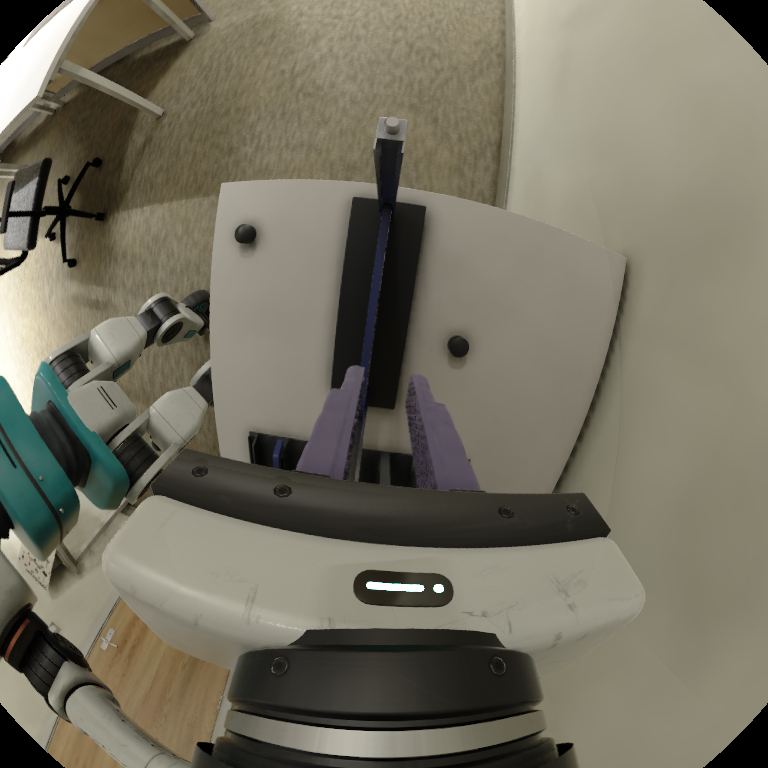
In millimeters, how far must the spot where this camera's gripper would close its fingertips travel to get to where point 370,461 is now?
278

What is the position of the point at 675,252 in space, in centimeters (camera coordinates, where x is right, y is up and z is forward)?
(40.4, 18.2, 24.7)

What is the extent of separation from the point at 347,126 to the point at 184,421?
114.6cm

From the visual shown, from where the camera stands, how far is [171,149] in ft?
2.690

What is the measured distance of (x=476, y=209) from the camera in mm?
331

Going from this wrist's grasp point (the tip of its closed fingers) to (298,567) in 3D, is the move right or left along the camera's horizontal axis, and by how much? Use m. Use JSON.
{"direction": "left", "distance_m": 0.017}

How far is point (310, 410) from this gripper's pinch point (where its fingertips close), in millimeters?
252

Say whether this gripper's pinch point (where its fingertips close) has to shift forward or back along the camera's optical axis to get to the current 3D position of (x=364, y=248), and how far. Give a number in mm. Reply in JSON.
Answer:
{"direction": "forward", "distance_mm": 128}

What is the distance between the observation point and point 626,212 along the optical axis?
0.335 metres

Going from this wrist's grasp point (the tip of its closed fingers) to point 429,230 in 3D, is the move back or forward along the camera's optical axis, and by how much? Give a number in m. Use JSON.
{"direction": "forward", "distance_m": 0.135}

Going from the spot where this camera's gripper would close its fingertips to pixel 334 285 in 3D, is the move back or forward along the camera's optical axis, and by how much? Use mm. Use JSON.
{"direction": "forward", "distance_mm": 161}

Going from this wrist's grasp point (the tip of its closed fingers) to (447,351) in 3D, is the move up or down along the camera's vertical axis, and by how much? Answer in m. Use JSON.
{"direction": "up", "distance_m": 0.046}

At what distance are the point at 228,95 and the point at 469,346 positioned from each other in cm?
148.3

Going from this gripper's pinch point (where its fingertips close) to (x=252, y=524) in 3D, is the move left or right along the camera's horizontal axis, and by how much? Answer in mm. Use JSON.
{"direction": "left", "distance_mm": 30}

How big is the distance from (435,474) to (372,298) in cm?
20.6

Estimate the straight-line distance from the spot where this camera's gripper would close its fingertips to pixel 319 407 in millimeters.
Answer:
243

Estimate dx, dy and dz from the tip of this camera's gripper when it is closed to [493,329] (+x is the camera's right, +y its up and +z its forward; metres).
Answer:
(0.148, 0.076, 0.180)

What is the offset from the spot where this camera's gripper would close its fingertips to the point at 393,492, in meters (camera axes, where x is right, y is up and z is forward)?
(0.001, -0.027, -0.133)

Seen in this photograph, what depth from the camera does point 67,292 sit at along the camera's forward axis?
1.018 metres

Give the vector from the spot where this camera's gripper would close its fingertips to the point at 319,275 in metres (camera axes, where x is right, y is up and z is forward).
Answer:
(-0.084, 0.141, 0.156)
